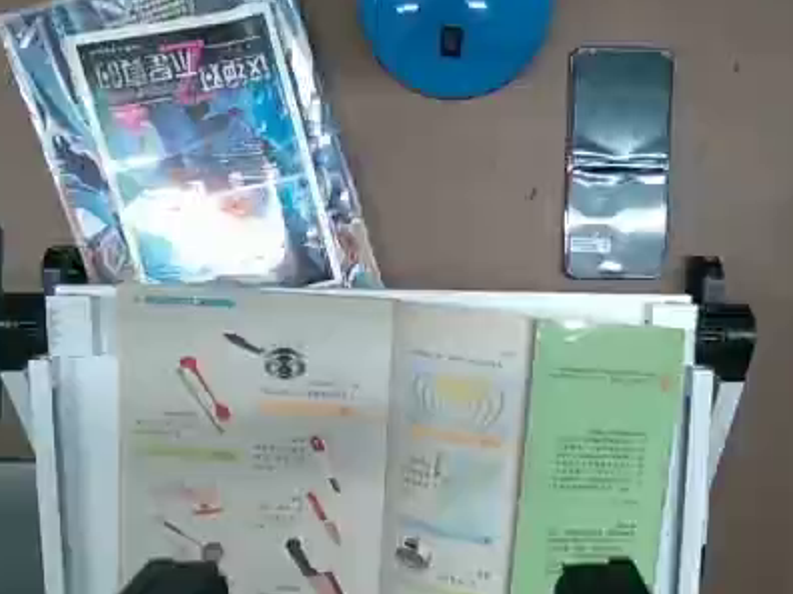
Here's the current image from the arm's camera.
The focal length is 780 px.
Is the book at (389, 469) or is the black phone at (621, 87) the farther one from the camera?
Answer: The black phone
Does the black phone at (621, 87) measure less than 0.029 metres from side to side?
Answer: No
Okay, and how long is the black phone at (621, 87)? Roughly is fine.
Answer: 17 centimetres
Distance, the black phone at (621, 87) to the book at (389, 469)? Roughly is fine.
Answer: 32 centimetres
